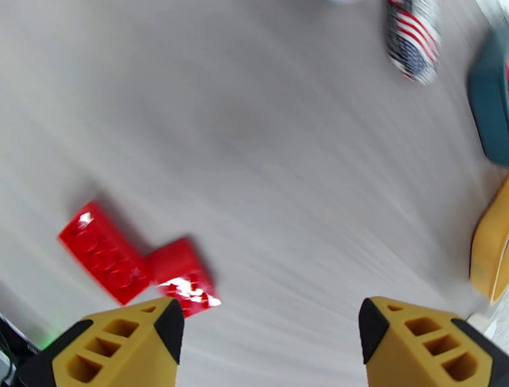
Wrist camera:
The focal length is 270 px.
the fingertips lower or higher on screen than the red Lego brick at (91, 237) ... lower
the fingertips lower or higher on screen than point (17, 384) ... higher
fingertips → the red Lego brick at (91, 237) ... 0.116 meters
